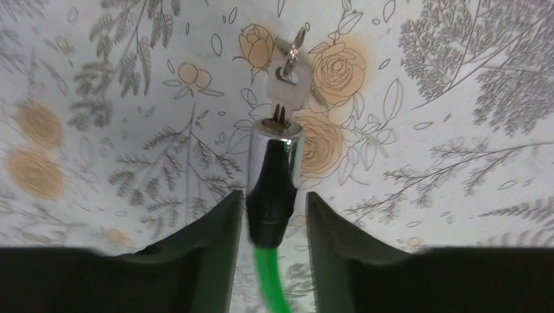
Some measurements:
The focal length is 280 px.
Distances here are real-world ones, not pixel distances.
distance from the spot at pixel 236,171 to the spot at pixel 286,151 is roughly 2.4 inches
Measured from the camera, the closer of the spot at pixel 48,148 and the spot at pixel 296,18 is the spot at pixel 296,18.
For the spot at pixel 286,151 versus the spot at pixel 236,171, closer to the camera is the spot at pixel 286,151.
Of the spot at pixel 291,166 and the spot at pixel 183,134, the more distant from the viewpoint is the spot at pixel 183,134.
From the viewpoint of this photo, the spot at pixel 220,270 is 3.5 inches away.
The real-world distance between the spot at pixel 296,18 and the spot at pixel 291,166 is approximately 2.6 inches.
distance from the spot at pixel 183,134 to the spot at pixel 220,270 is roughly 3.7 inches
